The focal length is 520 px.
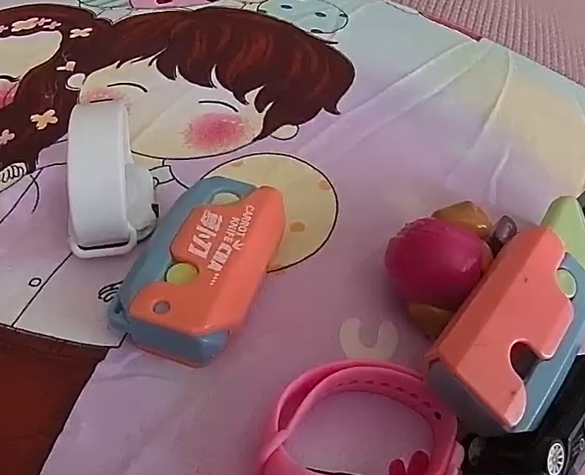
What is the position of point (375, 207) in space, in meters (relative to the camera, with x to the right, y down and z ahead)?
(0.035, -0.013, 0.215)

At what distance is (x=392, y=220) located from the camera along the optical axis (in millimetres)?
212

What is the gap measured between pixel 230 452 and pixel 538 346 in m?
0.100

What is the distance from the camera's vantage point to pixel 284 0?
0.331 meters

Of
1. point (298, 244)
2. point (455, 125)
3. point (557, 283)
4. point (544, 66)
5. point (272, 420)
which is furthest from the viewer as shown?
point (544, 66)

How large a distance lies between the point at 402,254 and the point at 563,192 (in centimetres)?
13.6

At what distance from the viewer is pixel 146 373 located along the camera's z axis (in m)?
0.154

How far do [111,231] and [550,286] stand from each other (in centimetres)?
14.7

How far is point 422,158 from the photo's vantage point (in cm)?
24.0

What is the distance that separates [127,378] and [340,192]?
116mm

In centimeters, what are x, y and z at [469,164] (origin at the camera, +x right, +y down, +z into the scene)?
(8.6, -4.0, 24.5)

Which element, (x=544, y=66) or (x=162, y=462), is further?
(x=544, y=66)

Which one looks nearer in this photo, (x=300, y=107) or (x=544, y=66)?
(x=300, y=107)

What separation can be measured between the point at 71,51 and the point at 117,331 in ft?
0.583

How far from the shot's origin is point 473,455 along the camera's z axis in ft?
0.460

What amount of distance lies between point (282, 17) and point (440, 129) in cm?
12.8

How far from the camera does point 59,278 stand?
0.567 ft

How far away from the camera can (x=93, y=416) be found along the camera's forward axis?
14.0 centimetres

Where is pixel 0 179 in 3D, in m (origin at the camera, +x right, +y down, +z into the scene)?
(-0.125, -0.033, 0.199)

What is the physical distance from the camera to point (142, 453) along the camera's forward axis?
0.136 metres

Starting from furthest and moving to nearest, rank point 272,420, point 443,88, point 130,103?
point 443,88 → point 130,103 → point 272,420

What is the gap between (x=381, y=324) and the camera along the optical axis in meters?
0.180

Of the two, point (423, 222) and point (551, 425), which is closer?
point (551, 425)
